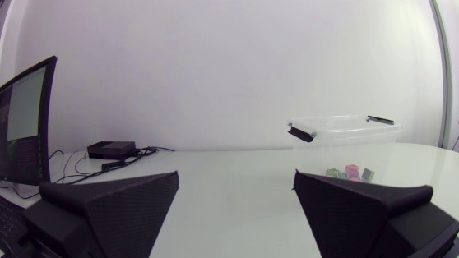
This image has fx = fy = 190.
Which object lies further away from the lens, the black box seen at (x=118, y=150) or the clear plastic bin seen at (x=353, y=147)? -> The black box
